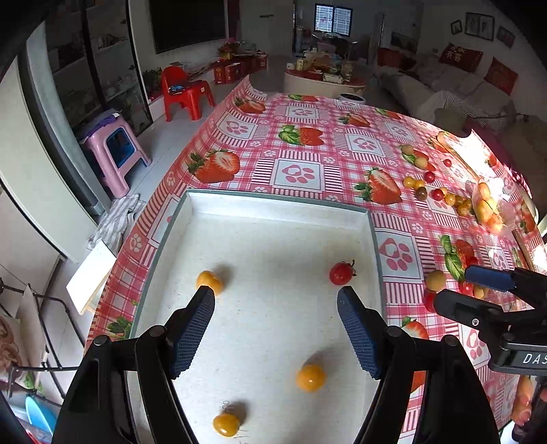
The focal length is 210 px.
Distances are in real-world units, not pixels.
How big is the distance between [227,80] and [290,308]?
10.403 ft

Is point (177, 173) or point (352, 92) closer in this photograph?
point (177, 173)

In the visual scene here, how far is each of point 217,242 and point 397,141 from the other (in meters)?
0.435

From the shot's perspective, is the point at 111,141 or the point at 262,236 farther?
the point at 111,141

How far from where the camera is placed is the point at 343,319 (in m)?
0.103

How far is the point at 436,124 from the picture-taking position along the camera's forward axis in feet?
3.273

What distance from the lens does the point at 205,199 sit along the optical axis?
0.764 feet

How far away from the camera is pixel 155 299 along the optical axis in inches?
6.80

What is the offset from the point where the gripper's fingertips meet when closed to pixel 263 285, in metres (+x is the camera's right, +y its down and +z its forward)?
(-0.012, 0.015, 0.068)

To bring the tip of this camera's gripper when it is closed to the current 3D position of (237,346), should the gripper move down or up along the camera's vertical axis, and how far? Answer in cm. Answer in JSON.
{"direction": "down", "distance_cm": 6.3}

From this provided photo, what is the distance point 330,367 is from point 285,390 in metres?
0.044

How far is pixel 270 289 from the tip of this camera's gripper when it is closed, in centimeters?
6.9

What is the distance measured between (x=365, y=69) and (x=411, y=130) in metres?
4.019

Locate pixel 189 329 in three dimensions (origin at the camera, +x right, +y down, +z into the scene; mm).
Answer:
(-37, 41, 78)

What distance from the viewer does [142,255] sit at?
0.630ft

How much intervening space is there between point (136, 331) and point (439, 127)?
5.523ft

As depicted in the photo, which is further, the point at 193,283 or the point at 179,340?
the point at 193,283

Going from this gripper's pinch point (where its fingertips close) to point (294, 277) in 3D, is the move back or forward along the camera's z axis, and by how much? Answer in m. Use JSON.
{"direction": "forward", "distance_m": 0.074}

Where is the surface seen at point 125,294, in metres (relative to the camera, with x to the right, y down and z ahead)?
(-0.149, 0.060, 0.165)

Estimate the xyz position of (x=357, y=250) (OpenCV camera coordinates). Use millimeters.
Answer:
(92, 19, 225)

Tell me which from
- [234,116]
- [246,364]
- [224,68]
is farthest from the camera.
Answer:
[224,68]

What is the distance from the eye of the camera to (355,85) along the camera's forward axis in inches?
53.10

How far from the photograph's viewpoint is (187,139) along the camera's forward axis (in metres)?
1.410

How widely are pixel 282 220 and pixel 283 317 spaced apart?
0.110 metres

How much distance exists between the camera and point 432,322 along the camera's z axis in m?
0.173

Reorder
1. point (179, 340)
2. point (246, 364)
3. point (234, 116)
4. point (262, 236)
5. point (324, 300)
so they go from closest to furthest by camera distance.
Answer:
point (179, 340) < point (246, 364) < point (324, 300) < point (262, 236) < point (234, 116)

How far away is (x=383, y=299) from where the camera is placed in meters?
0.163
